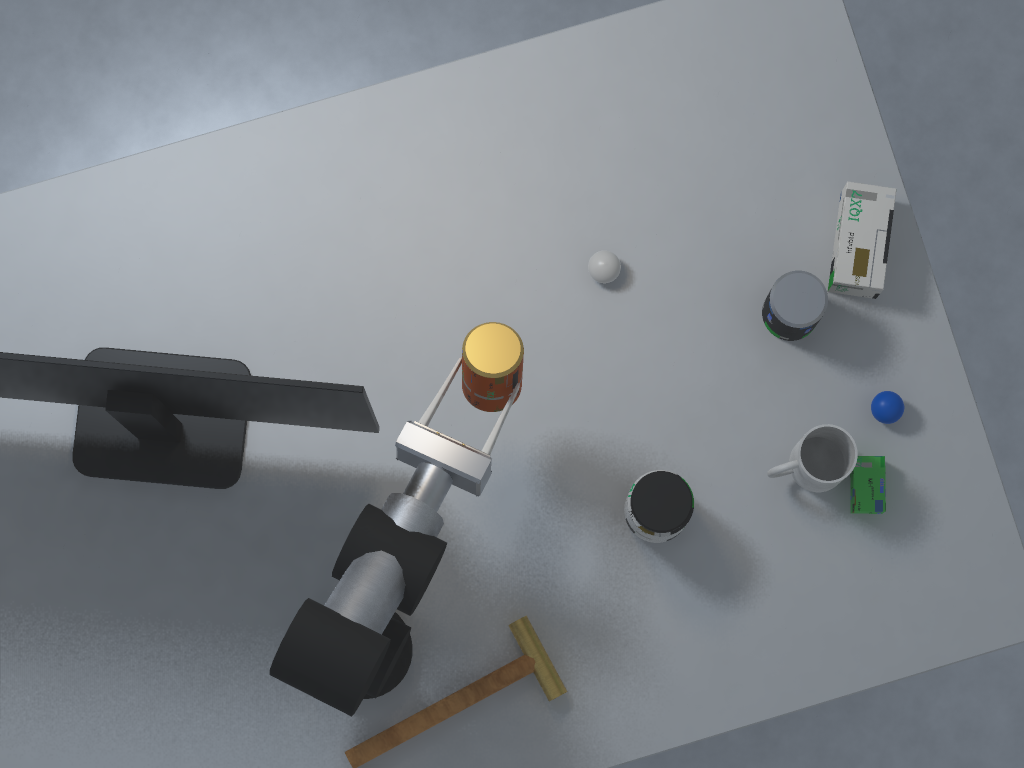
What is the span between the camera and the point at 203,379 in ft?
9.545

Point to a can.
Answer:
[794, 305]

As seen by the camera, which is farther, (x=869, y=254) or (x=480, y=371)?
(x=869, y=254)

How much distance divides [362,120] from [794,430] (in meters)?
0.701

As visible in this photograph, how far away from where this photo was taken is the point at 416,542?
2.986 m

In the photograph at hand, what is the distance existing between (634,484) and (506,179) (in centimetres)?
45.8

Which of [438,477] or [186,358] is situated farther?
[186,358]

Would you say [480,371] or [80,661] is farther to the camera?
[80,661]

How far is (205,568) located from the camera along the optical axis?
3.315m

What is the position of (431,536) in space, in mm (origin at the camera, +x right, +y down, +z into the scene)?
(-94, 179, 3014)

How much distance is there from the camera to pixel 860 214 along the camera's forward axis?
331.2 centimetres

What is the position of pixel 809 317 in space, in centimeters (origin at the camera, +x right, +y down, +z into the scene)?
(37.6, -8.4, 325.2)

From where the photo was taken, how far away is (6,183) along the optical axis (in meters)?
4.190

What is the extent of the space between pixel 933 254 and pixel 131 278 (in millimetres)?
1431

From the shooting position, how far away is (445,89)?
11.182 ft

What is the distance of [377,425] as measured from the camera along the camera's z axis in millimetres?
3204

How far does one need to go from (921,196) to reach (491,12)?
0.766 metres

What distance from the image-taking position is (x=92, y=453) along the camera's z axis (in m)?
3.327

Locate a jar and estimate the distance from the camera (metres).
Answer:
(659,506), 3.204 metres
